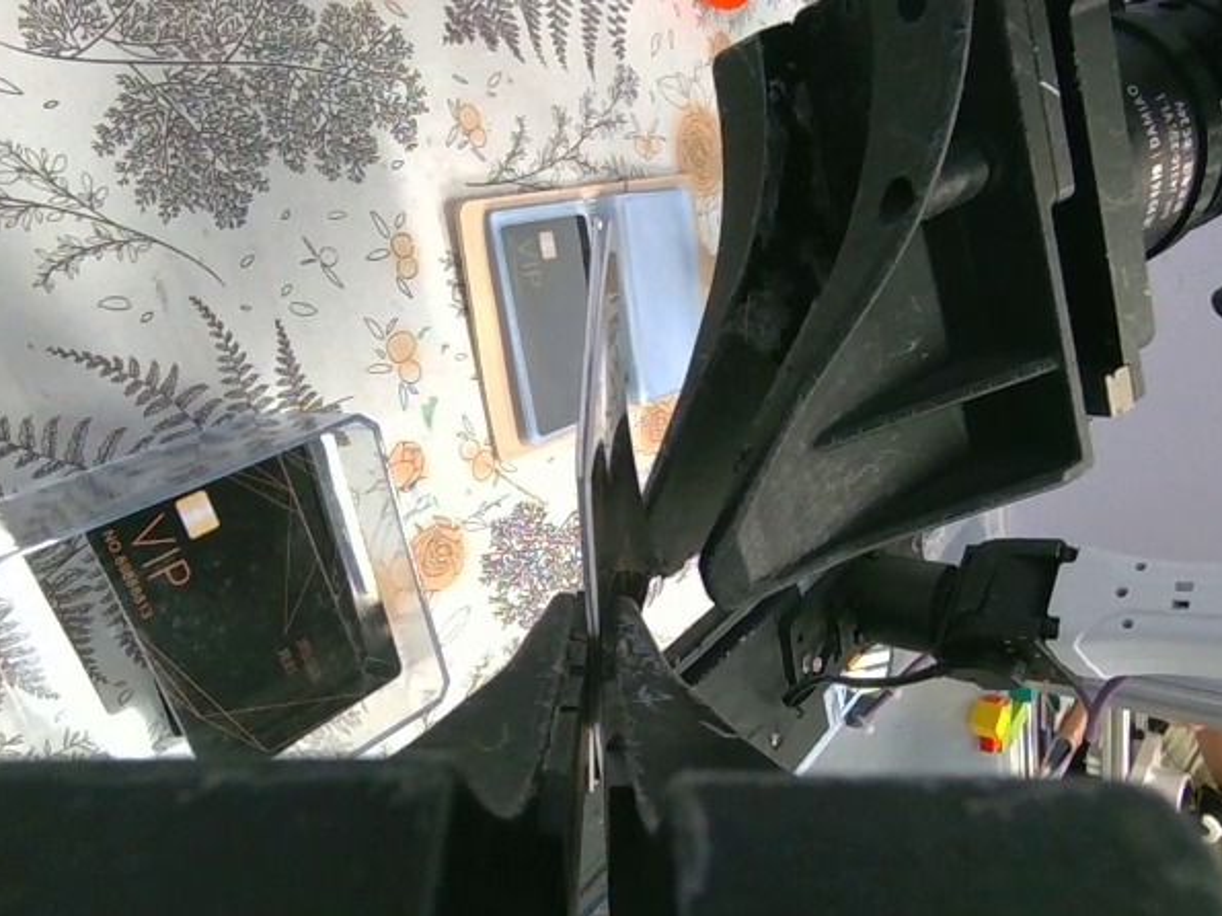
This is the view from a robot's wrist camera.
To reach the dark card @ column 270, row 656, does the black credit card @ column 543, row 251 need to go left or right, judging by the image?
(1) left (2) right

1

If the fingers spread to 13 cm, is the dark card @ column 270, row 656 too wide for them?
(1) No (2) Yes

1

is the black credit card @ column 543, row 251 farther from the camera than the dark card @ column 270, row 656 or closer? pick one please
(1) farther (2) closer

1

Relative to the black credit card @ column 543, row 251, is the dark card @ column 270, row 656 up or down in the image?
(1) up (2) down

2

